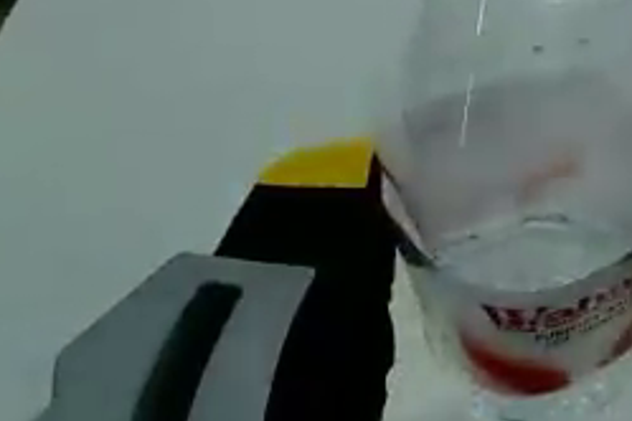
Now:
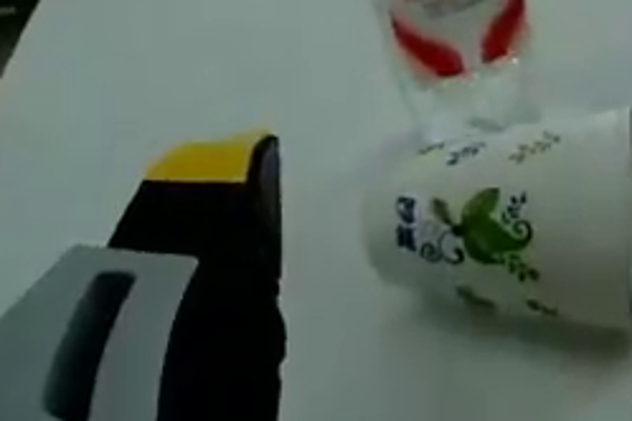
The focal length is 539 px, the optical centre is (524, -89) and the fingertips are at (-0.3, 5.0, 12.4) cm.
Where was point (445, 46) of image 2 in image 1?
[547, 367]
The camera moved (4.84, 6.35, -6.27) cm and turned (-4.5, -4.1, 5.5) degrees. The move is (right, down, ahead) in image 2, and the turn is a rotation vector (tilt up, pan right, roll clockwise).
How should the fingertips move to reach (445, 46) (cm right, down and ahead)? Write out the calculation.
Same point in image 1: (547, 367)
Lens distortion: too large to triangulate
Depth by eye ≈ 16.8 cm
Right of the camera ≈ -2.5 cm
Down from the camera ≈ 4.4 cm
Offset = (right, down, depth) - fingertips = (-2.5, 4.4, 16.8) - (-0.3, 5.0, 12.4) = (-2.2, -0.6, 4.4) cm
Between the fingers? no
